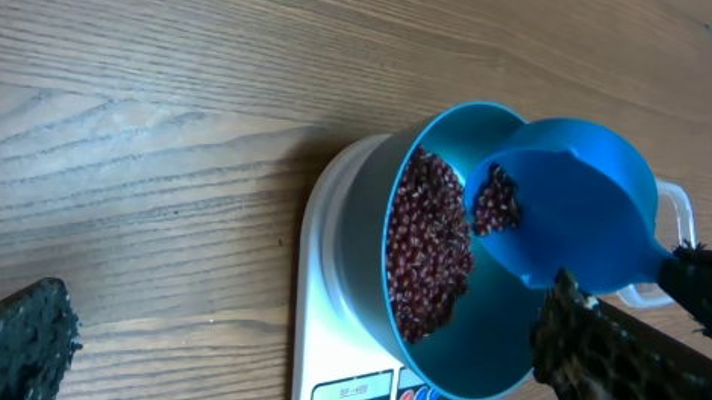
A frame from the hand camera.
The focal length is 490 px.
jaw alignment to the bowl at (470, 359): 4 in right; 7 in down
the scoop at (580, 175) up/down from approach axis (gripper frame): 2 in down
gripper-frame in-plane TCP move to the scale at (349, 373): 1 in right; 8 in down
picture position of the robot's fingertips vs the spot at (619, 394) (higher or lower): higher
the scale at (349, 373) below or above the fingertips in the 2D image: below
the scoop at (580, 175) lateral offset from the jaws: 5 in right
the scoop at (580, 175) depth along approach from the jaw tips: 5 in
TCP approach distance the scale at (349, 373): 6 in
